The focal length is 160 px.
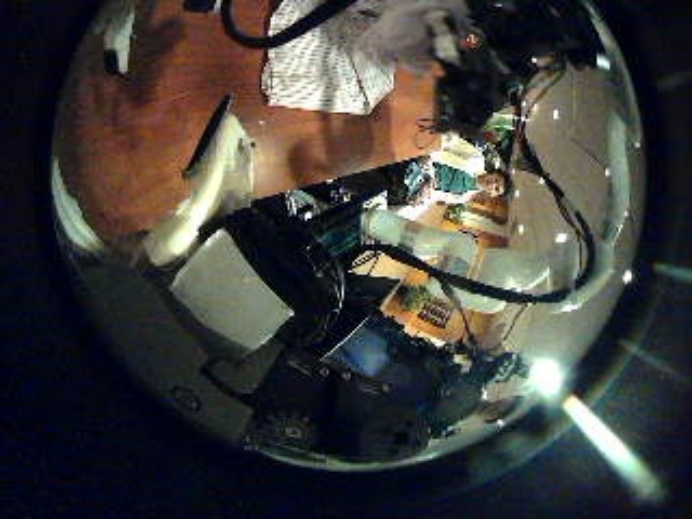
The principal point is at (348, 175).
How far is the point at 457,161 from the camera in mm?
1044

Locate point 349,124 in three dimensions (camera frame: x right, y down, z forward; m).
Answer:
(0.001, -0.094, 0.294)

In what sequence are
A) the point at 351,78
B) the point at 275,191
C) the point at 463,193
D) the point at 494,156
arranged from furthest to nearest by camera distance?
the point at 494,156
the point at 463,193
the point at 351,78
the point at 275,191

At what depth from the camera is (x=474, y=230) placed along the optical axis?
484.6cm

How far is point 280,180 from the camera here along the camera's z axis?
0.218 m

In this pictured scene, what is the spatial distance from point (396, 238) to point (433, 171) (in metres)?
0.847

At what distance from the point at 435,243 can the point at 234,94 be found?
48.0 centimetres

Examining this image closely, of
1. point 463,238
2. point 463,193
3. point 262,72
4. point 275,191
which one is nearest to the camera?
point 262,72

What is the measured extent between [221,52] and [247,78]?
1.81 inches

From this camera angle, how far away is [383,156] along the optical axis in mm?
403

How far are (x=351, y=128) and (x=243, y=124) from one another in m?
0.188

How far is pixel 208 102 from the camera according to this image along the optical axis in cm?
13.0

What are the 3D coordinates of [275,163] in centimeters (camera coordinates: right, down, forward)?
(-9.7, -1.6, 20.8)

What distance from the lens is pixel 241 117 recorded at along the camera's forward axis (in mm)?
162

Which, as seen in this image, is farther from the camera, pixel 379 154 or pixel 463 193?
pixel 463 193

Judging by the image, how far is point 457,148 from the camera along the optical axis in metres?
1.124

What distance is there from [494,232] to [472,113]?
22.795 ft

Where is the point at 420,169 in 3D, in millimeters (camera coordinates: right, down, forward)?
(458, -34, 988)

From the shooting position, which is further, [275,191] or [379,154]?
[379,154]

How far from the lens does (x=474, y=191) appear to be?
110.5 cm

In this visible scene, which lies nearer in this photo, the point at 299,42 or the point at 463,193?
the point at 299,42

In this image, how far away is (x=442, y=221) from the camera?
548.8 centimetres

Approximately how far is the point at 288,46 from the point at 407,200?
36.74 inches
